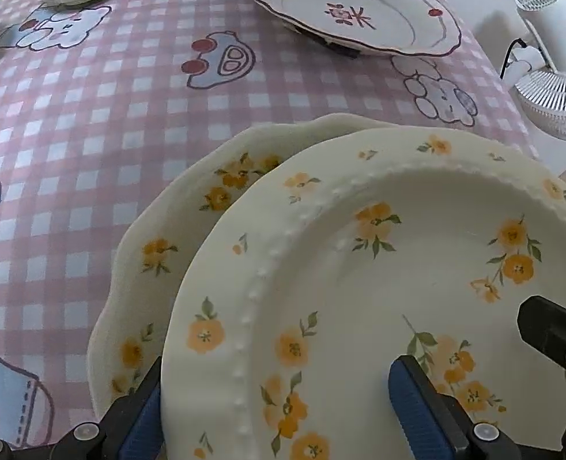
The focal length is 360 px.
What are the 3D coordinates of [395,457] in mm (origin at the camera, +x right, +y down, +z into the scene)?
(40, 79, 101)

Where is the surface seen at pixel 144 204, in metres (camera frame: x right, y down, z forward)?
(-0.068, -0.014, 0.164)

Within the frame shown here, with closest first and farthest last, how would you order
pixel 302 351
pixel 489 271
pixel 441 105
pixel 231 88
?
pixel 302 351 → pixel 489 271 → pixel 231 88 → pixel 441 105

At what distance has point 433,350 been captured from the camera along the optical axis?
123mm

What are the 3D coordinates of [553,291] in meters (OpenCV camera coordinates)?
(0.122, 0.024, 0.124)

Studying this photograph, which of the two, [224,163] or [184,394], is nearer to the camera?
[184,394]

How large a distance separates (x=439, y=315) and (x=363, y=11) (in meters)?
0.268

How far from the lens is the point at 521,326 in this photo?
112 millimetres

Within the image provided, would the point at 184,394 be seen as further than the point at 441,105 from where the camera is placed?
No

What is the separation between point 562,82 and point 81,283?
677mm

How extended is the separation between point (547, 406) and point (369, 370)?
85mm

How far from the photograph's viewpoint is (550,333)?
0.308ft

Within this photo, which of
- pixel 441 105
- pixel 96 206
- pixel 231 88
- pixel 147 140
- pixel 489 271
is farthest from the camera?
pixel 441 105

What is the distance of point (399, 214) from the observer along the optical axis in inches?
5.28

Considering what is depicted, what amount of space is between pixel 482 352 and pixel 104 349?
142mm

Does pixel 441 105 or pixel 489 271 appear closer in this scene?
pixel 489 271

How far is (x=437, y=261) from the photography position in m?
0.136

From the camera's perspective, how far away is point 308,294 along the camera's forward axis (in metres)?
0.120

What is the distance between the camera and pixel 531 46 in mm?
421

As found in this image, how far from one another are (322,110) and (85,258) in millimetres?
156

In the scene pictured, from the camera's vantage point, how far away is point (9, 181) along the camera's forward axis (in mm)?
161

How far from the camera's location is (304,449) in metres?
0.097

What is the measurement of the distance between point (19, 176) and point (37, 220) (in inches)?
1.48
